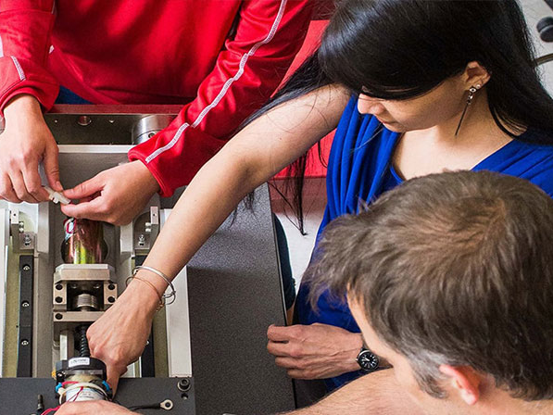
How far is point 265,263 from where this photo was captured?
1495 mm

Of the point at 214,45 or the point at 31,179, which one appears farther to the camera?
the point at 214,45

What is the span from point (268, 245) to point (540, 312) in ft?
2.67

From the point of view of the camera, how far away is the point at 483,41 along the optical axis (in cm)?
102

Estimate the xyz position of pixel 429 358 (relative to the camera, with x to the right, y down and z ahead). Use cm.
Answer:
(15, 15, 80)

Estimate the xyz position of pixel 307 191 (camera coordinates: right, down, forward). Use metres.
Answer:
(0.10, -0.05, 2.48)

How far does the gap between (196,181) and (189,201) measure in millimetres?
47

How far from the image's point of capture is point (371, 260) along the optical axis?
0.79 metres

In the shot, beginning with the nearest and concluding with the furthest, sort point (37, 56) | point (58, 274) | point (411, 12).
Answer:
point (411, 12), point (58, 274), point (37, 56)

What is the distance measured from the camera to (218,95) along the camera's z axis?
1.45m

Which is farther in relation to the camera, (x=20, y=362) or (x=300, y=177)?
(x=300, y=177)

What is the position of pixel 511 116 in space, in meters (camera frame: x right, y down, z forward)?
(0.34, -0.13, 1.15)

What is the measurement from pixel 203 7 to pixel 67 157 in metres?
0.39

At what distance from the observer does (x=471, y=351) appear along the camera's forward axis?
77 cm

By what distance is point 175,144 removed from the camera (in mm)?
1392

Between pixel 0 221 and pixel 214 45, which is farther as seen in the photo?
pixel 214 45

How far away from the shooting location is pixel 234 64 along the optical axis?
1467mm

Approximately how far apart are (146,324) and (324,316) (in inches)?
13.9

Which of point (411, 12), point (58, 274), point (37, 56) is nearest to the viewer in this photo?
point (411, 12)

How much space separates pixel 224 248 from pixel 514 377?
798 mm

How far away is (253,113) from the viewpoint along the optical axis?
1.41 metres

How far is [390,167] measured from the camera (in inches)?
50.8

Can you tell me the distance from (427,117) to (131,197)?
496mm
